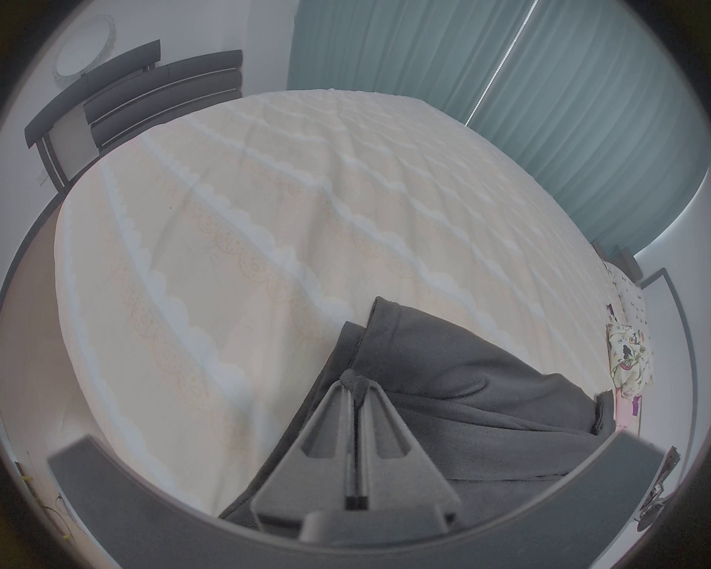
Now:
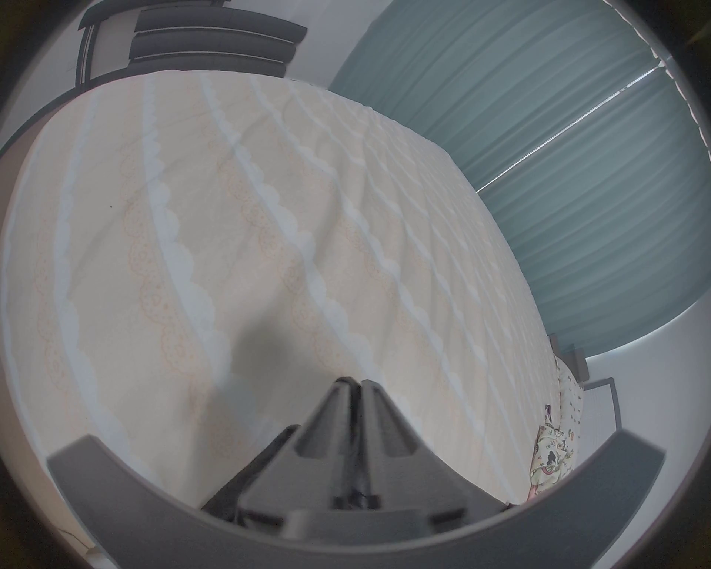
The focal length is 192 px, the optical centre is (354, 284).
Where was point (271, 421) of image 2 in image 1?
[337, 301]
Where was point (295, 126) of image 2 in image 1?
[280, 123]
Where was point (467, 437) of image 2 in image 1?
[528, 319]
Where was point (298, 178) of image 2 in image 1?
[300, 152]
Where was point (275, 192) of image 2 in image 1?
[288, 164]
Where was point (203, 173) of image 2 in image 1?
[231, 169]
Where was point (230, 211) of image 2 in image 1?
[262, 182]
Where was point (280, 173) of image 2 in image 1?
[285, 153]
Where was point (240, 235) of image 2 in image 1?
[275, 192]
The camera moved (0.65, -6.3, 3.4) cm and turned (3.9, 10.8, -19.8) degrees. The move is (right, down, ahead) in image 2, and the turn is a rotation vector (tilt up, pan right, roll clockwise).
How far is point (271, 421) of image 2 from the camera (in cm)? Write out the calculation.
In image 1: (337, 301)
Lens distortion: too large to triangulate
Depth by eye ≈ 8.5 cm
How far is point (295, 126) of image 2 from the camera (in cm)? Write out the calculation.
In image 1: (280, 123)
Lens distortion: too large to triangulate
Depth by eye ≈ 19.9 cm
